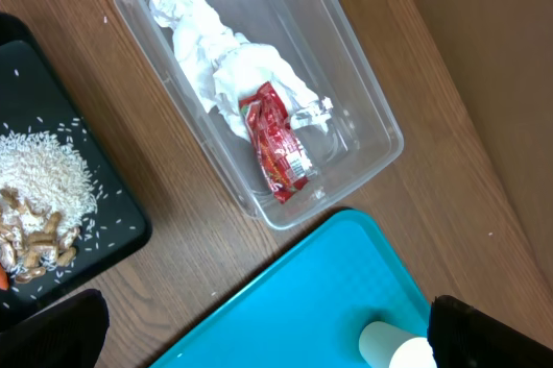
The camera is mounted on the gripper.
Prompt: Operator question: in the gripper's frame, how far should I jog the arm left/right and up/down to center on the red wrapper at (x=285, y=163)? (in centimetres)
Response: Right by 1.8 centimetres and down by 7.6 centimetres

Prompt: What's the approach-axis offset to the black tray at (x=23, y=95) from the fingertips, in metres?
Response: Roughly 0.294 metres

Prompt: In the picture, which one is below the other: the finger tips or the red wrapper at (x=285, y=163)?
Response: The finger tips

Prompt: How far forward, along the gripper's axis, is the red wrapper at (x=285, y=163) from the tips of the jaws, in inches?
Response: Roughly 11.8 inches

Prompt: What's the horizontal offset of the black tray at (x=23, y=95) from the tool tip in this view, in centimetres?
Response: Left by 26.3 centimetres

